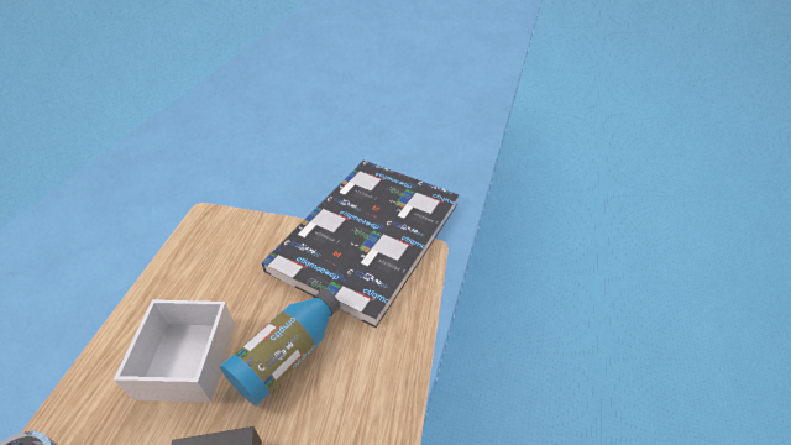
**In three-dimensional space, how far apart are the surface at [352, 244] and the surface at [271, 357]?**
approximately 0.19 m

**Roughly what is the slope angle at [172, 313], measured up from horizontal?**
approximately 90°

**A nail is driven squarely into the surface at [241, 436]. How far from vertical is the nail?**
approximately 0°

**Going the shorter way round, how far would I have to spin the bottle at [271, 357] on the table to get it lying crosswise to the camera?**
approximately 53°

